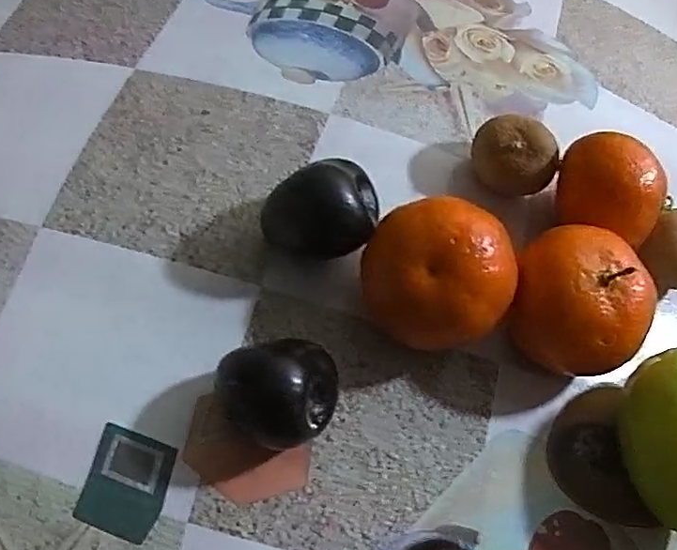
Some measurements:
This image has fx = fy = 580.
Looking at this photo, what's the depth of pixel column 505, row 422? 142 mm.
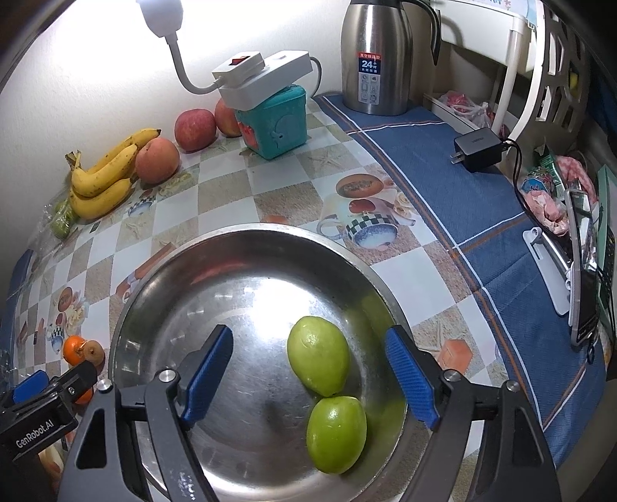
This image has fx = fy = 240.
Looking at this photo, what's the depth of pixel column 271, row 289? 191 mm.
